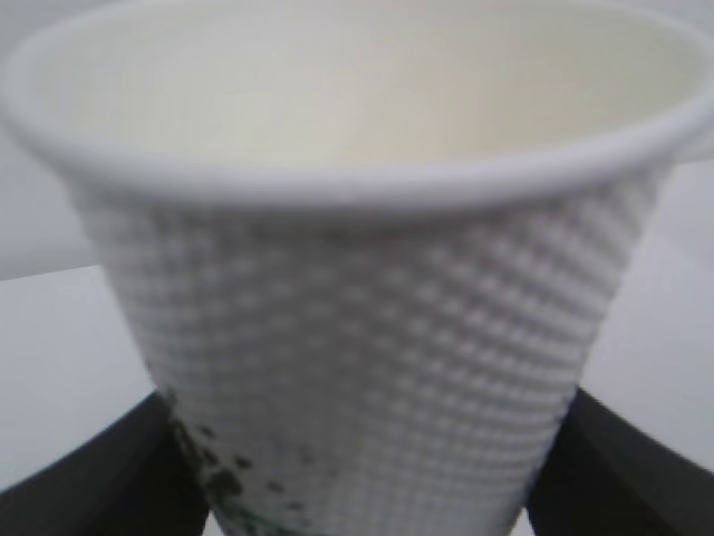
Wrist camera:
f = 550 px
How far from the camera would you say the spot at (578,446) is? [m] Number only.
0.079
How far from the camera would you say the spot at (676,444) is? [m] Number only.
0.272
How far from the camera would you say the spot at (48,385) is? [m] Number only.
0.279
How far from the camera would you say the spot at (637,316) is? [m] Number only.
0.353
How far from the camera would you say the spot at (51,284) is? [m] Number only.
0.345
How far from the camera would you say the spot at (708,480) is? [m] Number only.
0.069
